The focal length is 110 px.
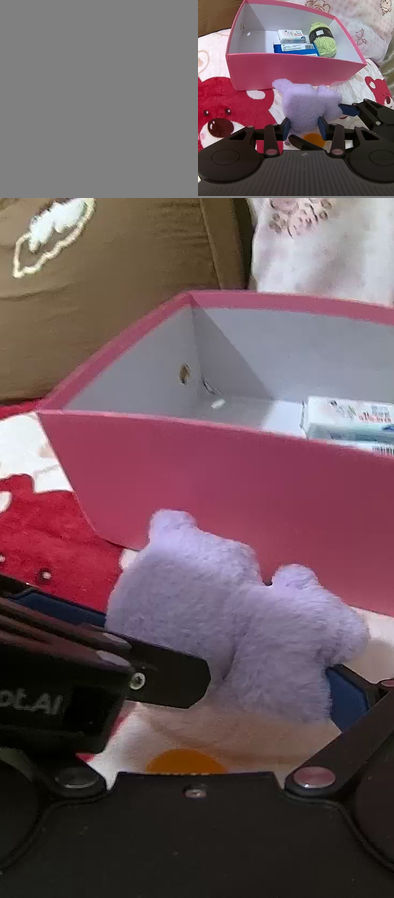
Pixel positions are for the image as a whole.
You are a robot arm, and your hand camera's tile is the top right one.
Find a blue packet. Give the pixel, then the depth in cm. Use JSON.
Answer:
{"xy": [295, 49], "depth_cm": 26.2}

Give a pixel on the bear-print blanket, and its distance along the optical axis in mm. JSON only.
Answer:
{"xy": [212, 105], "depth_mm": 174}

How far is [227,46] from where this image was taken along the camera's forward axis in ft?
0.38

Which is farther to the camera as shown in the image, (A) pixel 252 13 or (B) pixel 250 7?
(A) pixel 252 13

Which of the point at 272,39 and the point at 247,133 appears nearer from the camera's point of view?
the point at 247,133

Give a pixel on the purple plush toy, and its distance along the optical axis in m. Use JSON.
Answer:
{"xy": [308, 105], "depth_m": 0.146}

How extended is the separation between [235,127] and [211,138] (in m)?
0.06

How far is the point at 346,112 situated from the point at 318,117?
6.1 cm

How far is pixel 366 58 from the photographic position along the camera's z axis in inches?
16.62

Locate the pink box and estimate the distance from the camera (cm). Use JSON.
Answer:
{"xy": [287, 72], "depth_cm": 18.5}

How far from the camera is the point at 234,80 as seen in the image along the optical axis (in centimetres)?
16.6

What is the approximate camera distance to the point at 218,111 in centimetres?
17.6

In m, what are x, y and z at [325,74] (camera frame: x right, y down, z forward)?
(0.059, -0.048, 0.222)

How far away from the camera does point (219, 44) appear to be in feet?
0.73

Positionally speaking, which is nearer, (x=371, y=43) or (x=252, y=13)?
(x=252, y=13)

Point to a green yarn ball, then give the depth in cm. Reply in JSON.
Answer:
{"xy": [325, 44], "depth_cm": 26.4}

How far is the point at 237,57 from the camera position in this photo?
12.0 cm

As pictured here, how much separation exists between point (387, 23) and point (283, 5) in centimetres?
46.1

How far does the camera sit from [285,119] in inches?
5.50

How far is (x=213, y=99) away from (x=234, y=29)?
13.5 centimetres

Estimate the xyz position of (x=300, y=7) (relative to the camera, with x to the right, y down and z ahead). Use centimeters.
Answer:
(0.9, -24.6, 23.3)

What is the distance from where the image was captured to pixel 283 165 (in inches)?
2.09

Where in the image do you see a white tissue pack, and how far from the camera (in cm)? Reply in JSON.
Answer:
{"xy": [292, 35], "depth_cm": 28.7}
